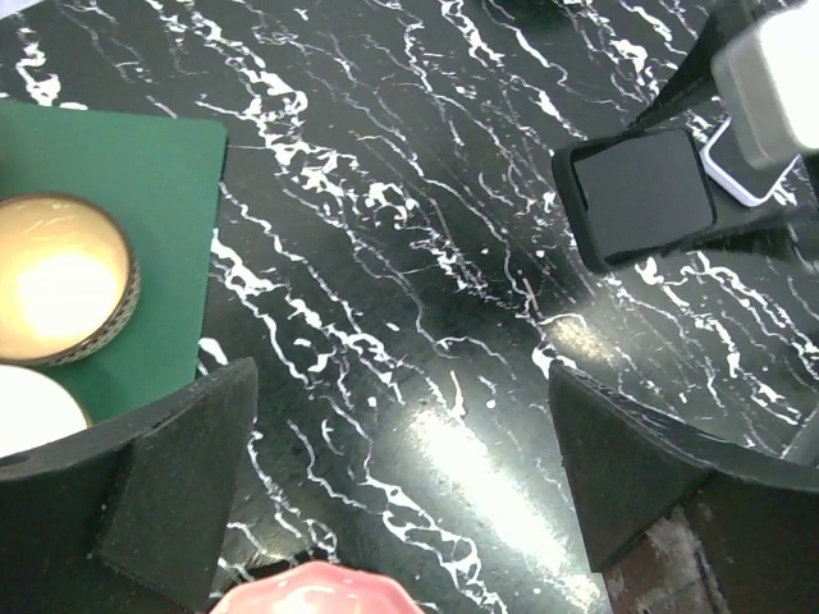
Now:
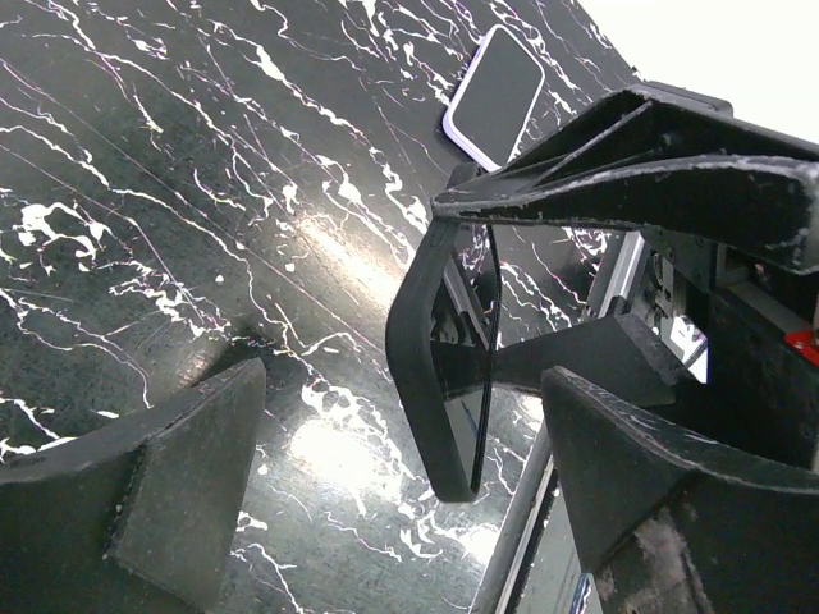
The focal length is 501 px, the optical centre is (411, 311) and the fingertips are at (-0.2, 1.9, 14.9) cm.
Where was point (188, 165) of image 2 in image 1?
[477, 169]
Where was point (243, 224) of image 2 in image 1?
[509, 215]
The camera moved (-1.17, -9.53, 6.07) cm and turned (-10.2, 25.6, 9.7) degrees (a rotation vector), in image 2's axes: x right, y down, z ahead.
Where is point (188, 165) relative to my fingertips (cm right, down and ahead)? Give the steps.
Match in image 1: (477, 169)
Lens distortion: small
Corrected for the turn = (477, 169) rotated by (10.2, -25.6, -9.7) degrees = (206, 64)
Parallax in y = 64 - 165 = -101 px
Pixels from centre = 64 - 311 = -247 px
Depth = (focal length * move down - pixels from centre * move ahead) / parallax = (501 * (-9.53) - (-247) * 6.07) / (-101) = (-4774.53 - (-1499.29)) / (-101) = -3275.24 / (-101) = 32.4 cm
Right of the camera = (x - centre x) * depth / focal length = (188 - 411) * 32.4 / 501 = -14.4 cm
Down from the camera = (y - centre y) * depth / focal length = (165 - 311) * 32.4 / 501 = -9.4 cm
Offset = (right, down, depth) - fingertips = (-14.4, -9.4, 32.4) - (-0.2, 1.9, 14.9) = (-14.2, -11.3, 17.5) cm
Between the fingers? no
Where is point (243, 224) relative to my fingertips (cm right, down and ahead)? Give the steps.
Match in image 1: (509, 215)
Lens distortion: small
Corrected for the turn = (509, 215) rotated by (10.2, -25.6, -9.7) degrees = (253, 117)
Parallax in y = 117 - 224 = -107 px
Pixels from centre = 117 - 311 = -194 px
Depth = (focal length * move down - pixels from centre * move ahead) / parallax = (501 * (-9.53) - (-194) * 6.07) / (-107) = (-4774.53 - (-1177.58)) / (-107) = -3596.95 / (-107) = 33.6 cm
Right of the camera = (x - centre x) * depth / focal length = (243 - 411) * 33.6 / 501 = -11.3 cm
Down from the camera = (y - centre y) * depth / focal length = (224 - 311) * 33.6 / 501 = -5.8 cm
Offset = (right, down, depth) - fingertips = (-11.3, -5.8, 33.6) - (-0.2, 1.9, 14.9) = (-11.1, -7.7, 18.7) cm
Between the fingers? no
